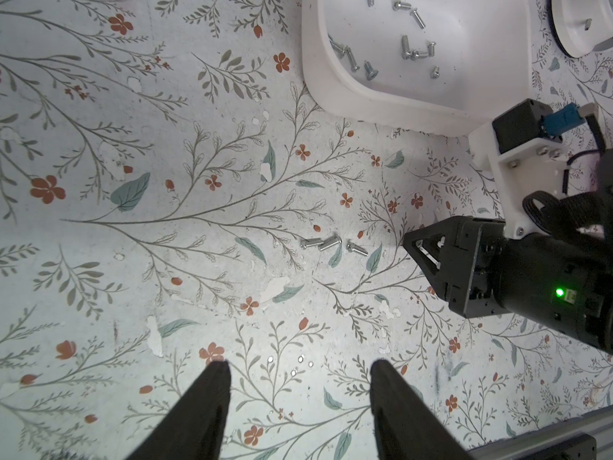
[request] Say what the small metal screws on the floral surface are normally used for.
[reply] They are normally used to fasten parts together.
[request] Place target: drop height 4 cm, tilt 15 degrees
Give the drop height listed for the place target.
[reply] The drop height is 4 cm.
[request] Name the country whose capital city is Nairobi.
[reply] Kenya
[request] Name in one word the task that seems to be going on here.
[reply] Sorting
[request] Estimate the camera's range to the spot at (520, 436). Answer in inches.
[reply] Approx. 13.7 in
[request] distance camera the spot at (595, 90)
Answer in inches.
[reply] Approx. 17.5 in
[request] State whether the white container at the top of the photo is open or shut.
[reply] Open
